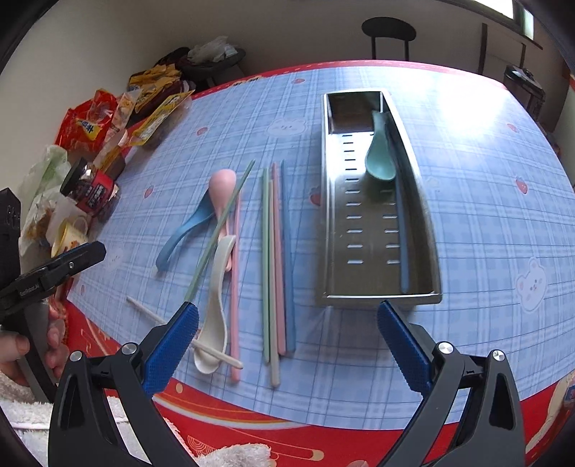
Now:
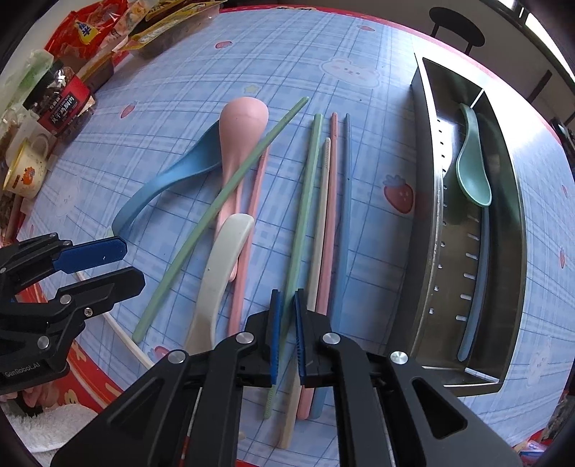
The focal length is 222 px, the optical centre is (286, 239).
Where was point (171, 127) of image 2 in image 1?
[182, 198]
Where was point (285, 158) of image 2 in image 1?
[250, 199]
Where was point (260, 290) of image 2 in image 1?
[246, 274]
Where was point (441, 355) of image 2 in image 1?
[383, 292]
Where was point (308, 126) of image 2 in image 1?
[261, 176]
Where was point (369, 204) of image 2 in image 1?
[302, 209]
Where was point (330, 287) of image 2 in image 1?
[283, 262]
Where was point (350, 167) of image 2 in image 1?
[286, 192]
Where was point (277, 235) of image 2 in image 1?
[252, 242]
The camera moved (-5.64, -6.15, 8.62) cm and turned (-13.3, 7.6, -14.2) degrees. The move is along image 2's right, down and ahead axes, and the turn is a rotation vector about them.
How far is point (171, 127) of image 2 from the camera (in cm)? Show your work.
Same point in image 1: (182, 198)
Lens distortion: too large to triangulate
Estimated depth ≈ 17.6 cm
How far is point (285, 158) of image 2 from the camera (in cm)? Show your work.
Same point in image 1: (250, 199)
Lens distortion: small
Corrected for the turn = (250, 199) rotated by (13.3, -7.6, 14.2) degrees = (234, 128)
Shift in x = 234 - 285 = -51 px
Pixels from centre = 234 - 286 = -52 px
Depth = (focal length * move right - pixels from centre * move ahead) / shift = (222 * (-5.64) - (-52) * 8.62) / (-51) = (-1252.08 - (-448.24)) / (-51) = -803.84 / (-51) = 15.8 cm
